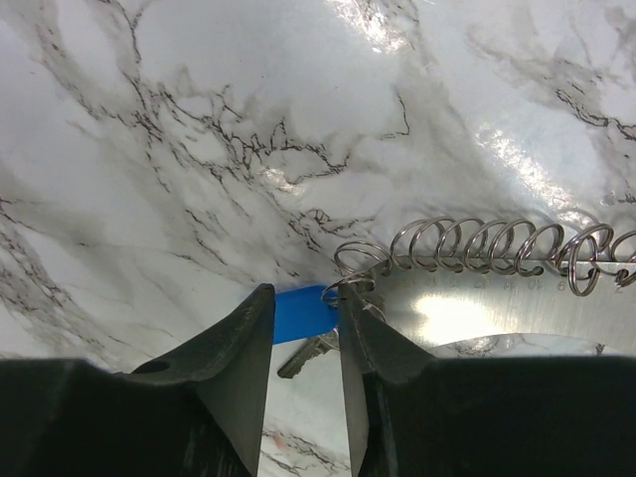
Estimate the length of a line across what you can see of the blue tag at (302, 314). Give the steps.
Actual size ≈ 2.2 cm
Endpoints: (297, 289), (307, 337)
Size in pixels = √((307 - 297)² + (337 - 289)²) = 49 px
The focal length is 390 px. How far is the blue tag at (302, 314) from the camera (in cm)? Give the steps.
Distance = focal length · actual size / size in pixels = 390 · 2.2 / 49 = 17.5 cm
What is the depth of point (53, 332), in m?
0.21
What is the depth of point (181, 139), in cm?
15.9
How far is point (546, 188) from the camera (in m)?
0.14
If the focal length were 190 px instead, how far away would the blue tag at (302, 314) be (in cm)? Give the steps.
Distance = focal length · actual size / size in pixels = 190 · 2.2 / 49 = 8.5 cm
